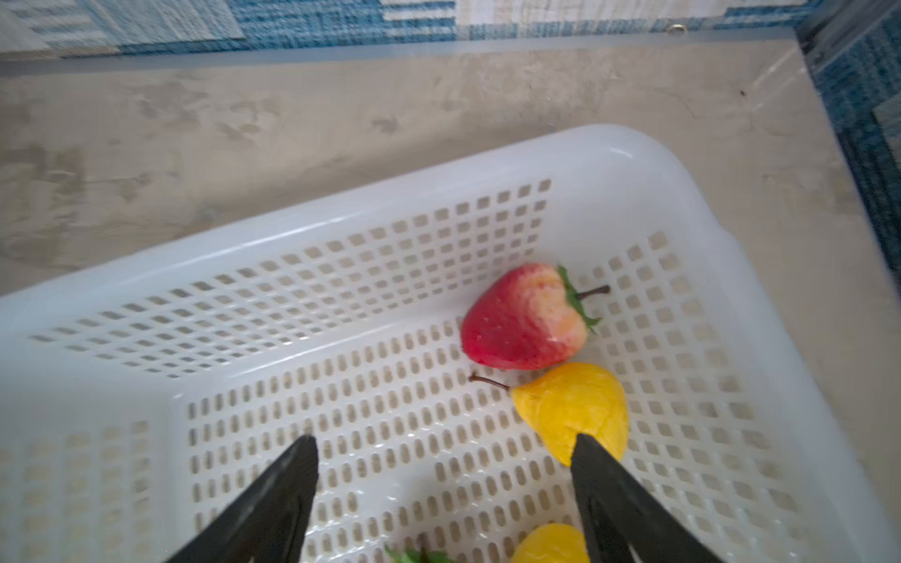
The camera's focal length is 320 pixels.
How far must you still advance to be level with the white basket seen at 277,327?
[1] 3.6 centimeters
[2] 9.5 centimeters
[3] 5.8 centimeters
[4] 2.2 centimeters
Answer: [2] 9.5 centimeters
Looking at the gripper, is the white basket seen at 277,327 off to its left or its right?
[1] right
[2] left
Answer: [2] left
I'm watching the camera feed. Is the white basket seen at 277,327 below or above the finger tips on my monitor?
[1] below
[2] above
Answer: [2] above
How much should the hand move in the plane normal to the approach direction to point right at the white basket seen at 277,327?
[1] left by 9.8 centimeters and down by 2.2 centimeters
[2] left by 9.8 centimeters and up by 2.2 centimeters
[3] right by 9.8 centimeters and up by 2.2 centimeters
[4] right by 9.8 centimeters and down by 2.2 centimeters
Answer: [1] left by 9.8 centimeters and down by 2.2 centimeters
